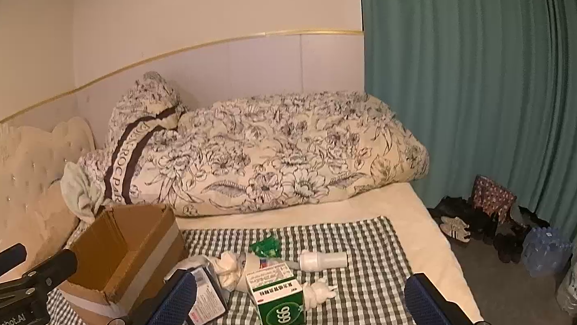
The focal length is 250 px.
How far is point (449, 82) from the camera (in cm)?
118.5
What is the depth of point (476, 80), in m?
1.159
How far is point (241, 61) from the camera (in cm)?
118.4
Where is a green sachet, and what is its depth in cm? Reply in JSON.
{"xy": [266, 246], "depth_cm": 56.2}
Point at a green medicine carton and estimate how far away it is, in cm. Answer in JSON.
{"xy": [279, 303], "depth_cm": 36.4}
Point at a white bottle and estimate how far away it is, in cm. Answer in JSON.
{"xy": [324, 260], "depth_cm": 50.7}
